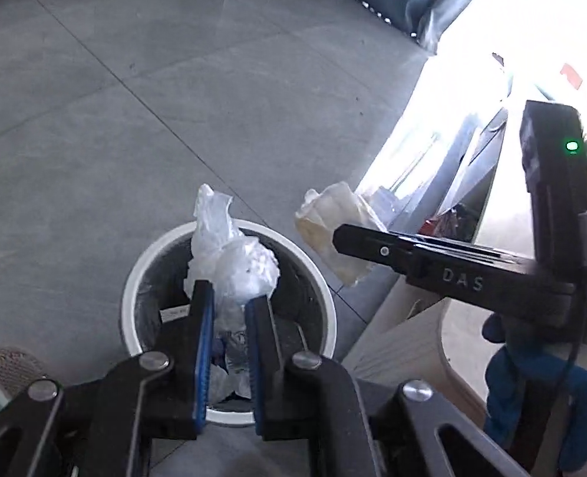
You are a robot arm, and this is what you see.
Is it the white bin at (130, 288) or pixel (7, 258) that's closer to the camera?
It looks like the white bin at (130, 288) is nearer.
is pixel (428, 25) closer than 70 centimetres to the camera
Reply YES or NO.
NO
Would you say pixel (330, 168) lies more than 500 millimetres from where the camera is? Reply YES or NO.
YES
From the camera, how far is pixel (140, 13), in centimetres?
I'd estimate 108.7 centimetres.
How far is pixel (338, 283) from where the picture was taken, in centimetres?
Estimated at 80.1 centimetres.
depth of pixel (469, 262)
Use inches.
The depth is 5.4 inches.
